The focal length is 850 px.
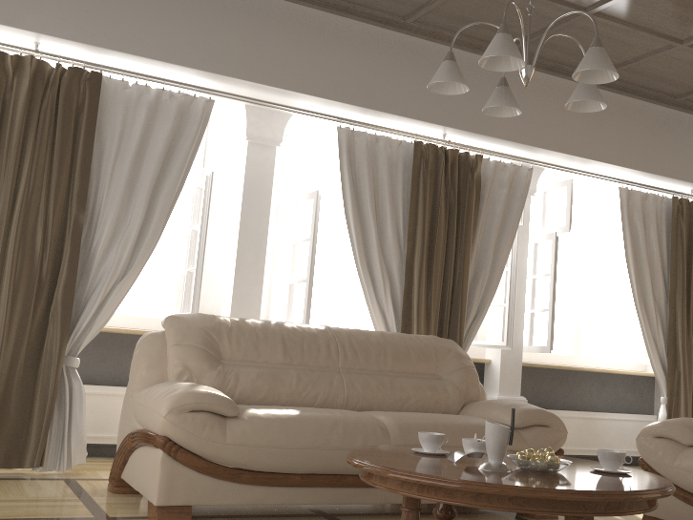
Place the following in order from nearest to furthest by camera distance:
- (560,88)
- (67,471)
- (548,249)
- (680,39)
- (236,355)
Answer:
1. (236,355)
2. (67,471)
3. (680,39)
4. (560,88)
5. (548,249)

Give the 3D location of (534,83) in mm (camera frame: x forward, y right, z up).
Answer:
(5943, 1334, 1256)

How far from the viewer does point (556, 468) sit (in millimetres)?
2887

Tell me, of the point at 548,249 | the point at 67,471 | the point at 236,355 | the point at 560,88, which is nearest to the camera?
the point at 236,355

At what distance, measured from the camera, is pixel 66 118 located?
4.66m

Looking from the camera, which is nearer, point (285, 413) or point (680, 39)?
point (285, 413)

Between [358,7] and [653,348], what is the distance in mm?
3472

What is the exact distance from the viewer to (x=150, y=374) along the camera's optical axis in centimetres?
412

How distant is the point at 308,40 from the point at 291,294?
1685 mm

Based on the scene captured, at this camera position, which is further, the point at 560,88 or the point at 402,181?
the point at 560,88

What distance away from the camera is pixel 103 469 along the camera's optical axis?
485cm

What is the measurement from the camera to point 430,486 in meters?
2.67

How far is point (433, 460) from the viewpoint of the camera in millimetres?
3030

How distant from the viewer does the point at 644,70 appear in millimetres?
5878

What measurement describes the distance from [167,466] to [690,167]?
4.87 m

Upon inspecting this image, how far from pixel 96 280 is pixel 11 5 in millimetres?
1525

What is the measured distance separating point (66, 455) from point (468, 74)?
136 inches

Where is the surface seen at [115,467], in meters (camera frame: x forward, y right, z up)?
(4.13, -1.10, -0.99)

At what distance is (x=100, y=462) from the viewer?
16.9 feet

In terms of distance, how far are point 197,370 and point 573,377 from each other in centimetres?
397

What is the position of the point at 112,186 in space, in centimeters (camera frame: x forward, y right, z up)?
(481, -132, 42)

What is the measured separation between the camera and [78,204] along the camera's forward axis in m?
4.66

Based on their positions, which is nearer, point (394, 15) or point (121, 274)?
point (121, 274)
